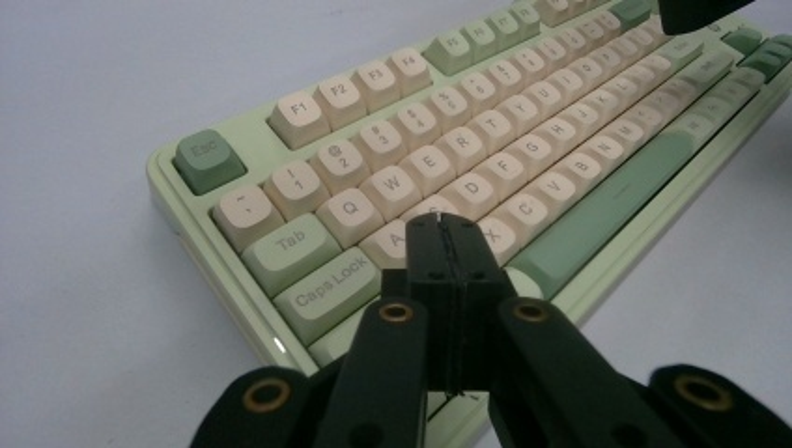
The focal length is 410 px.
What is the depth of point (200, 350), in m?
0.137
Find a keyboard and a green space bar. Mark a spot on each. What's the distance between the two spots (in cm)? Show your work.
Keyboard: pixel (551, 124), depth ~ 17.8 cm
Green space bar: pixel (553, 256), depth ~ 14.1 cm
Gap across the image ~ 5.7 cm
Depth gap = 17.8 - 14.1 = 3.7 cm
Distance = sqrt(gap across the image**2 + depth gap**2) = sqrt(5.7**2 + 3.7**2) = 6.8 cm
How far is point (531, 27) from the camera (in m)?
0.217
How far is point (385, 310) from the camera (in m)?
0.070
